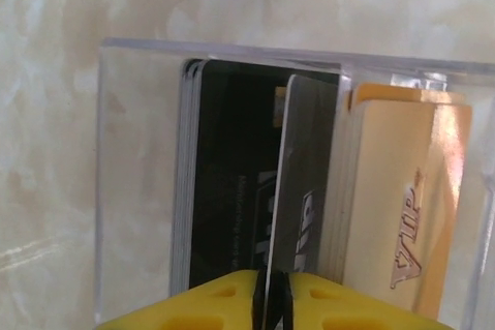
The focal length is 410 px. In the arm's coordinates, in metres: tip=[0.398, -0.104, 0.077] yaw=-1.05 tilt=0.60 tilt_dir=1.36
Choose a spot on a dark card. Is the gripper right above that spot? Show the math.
Dark card: at (299, 181)
Where the gripper would land: (274, 291)
Gap right in the image ≈ 0.007 m
Gap up in the image ≈ 0.026 m
Image right, in the arm's axes = (cos(yaw), sin(yaw)) = (cos(-1.05), sin(-1.05)) = (0.498, -0.867)
Image up, in the arm's axes = (-sin(yaw), cos(yaw)) = (0.867, 0.498)
Move = gap right × image right + gap up × image up = 0.007 × (0.498, -0.867) + 0.026 × (0.867, 0.498) = (0.026, 0.007) m
Target = tip + move = (0.398, -0.104) + (0.026, 0.007) = (0.424, -0.097) m
Length of the move = √(0.026² + 0.007²) = 0.027 m
Lined up (within 0.02 m)? 0.027 ≥ 0.02, so no
